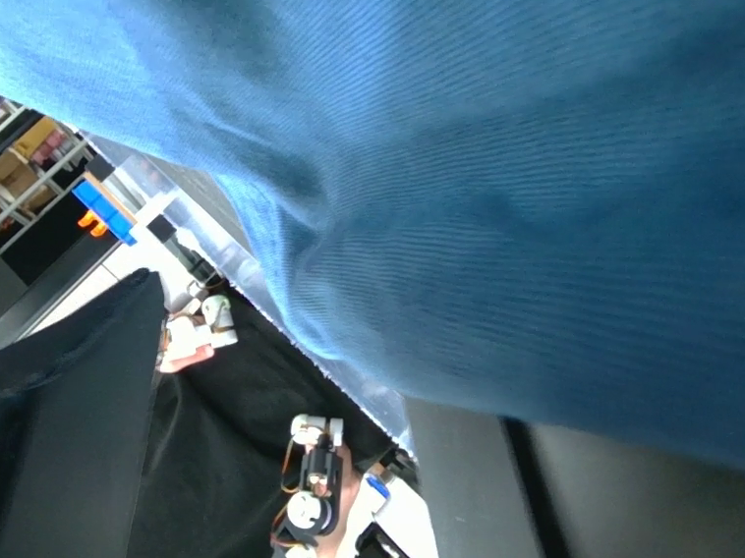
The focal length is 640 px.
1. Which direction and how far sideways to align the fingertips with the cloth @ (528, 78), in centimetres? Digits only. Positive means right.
2.5
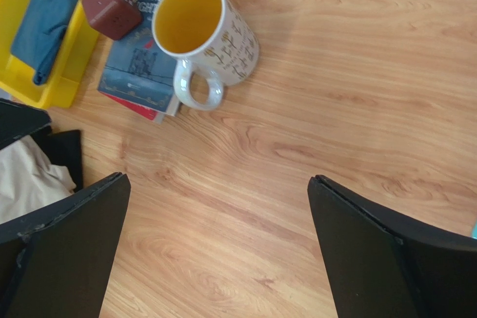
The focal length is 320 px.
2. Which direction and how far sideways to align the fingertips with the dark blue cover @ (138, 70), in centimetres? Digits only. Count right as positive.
-11.5
